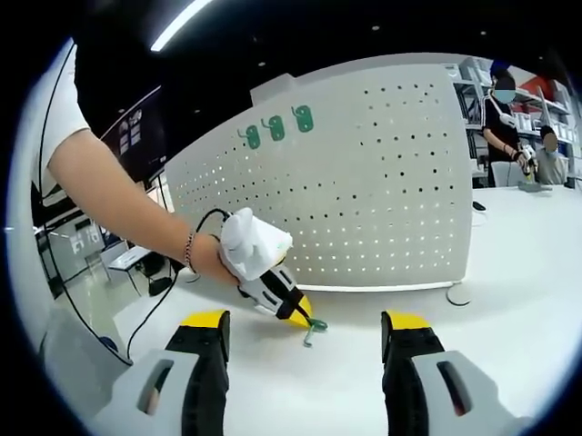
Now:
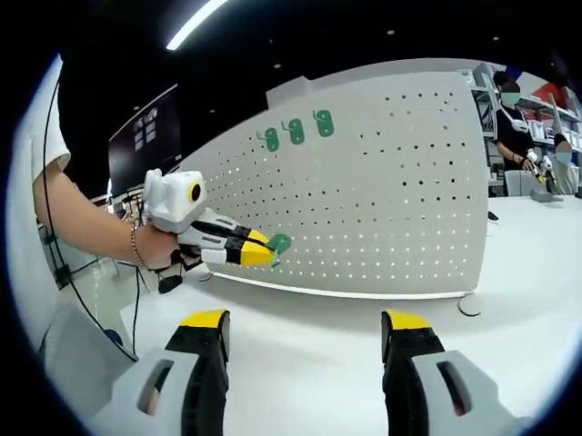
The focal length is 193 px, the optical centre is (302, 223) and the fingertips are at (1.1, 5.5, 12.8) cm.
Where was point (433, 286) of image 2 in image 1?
[419, 277]
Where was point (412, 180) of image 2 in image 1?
[393, 172]
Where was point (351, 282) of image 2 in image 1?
[337, 276]
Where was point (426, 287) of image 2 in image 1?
[413, 278]
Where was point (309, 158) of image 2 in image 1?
[290, 154]
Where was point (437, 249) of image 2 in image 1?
[422, 239]
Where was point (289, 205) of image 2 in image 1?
[272, 202]
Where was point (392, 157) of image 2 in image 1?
[372, 150]
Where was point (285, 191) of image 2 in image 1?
[267, 187]
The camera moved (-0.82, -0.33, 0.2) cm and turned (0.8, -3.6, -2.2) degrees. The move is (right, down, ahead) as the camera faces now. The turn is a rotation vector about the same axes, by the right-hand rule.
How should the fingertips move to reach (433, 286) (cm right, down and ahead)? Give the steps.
Match in image 1: (419, 277)
Lens distortion: too large to triangulate
Depth by eye ~ 26.5 cm
Right of the camera ~ 22.7 cm
Down from the camera ~ 11.0 cm
Offset = (right, down, depth) - fingertips = (22.7, 11.0, 26.5) - (1.1, 5.5, 12.8) = (21.6, 5.5, 13.7) cm
Between the fingers? no
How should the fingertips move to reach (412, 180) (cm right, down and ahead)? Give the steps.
Match in image 1: (393, 172)
Lens distortion: too large to triangulate
Depth by eye ~ 24.0 cm
Right of the camera ~ 15.8 cm
Down from the camera ~ -6.2 cm
Offset = (right, down, depth) - fingertips = (15.8, -6.2, 24.0) - (1.1, 5.5, 12.8) = (14.7, -11.7, 11.2) cm
Between the fingers? no
